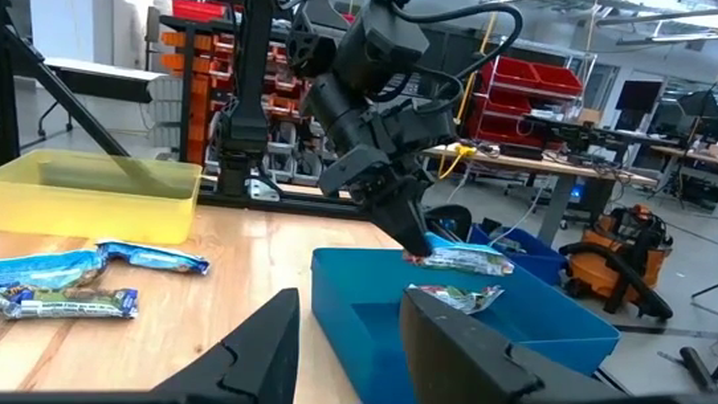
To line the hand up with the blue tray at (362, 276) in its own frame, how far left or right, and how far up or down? 4.8 cm right, 17.1 cm down
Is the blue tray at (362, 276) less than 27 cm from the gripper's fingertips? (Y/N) N
